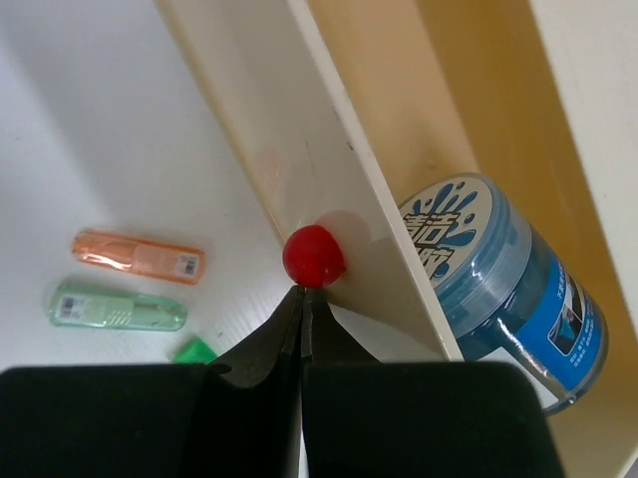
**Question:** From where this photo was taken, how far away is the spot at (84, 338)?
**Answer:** 263 millimeters

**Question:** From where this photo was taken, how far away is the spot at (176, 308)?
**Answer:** 283 millimeters

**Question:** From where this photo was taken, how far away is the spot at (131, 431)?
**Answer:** 30 millimeters

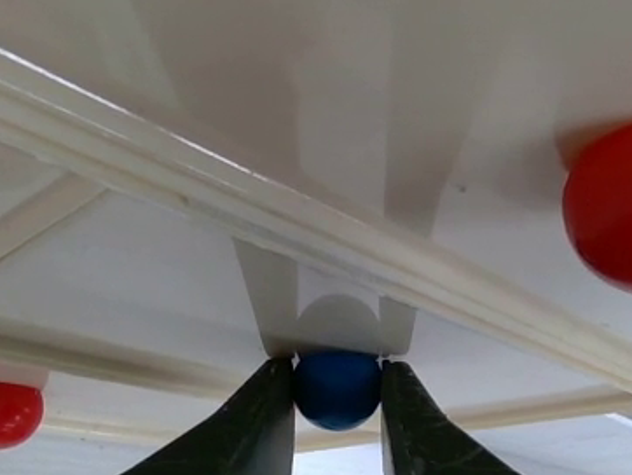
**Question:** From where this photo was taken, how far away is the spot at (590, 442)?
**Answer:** 363 millimeters

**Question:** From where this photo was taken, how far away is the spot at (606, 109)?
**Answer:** 60 millimeters

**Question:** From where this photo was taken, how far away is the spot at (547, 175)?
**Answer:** 70 millimeters

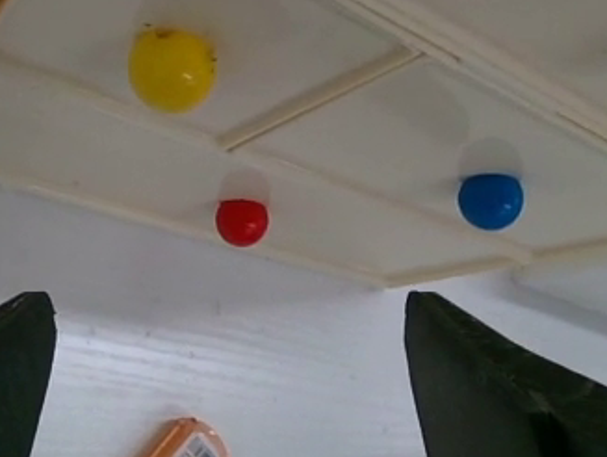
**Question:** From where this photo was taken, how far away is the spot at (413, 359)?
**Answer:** 143 millimeters

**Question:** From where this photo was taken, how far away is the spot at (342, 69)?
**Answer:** 165 millimeters

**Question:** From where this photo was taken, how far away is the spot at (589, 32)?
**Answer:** 148 millimeters

